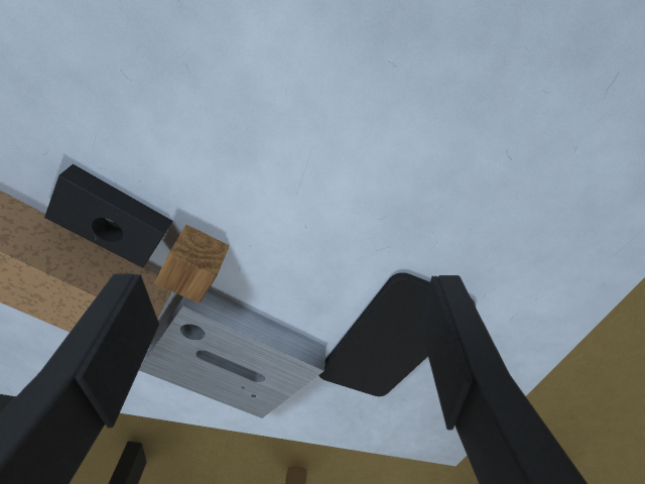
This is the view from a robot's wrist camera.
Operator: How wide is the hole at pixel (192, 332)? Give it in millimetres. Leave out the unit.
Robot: 20
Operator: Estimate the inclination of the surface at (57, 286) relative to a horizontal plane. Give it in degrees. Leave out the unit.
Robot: 1
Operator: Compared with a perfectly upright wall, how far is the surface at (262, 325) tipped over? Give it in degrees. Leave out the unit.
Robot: 0
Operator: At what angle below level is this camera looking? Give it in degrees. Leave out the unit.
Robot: 51
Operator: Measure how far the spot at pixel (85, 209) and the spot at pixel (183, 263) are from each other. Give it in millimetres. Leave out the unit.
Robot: 72
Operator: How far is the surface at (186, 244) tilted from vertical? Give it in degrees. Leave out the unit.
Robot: 0
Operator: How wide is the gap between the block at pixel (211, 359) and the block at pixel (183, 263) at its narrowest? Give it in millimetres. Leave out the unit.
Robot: 19
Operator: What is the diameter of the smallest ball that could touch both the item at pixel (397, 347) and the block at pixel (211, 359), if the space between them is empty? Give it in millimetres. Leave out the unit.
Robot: 7
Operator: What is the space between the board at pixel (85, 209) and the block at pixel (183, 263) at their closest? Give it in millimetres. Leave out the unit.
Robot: 9
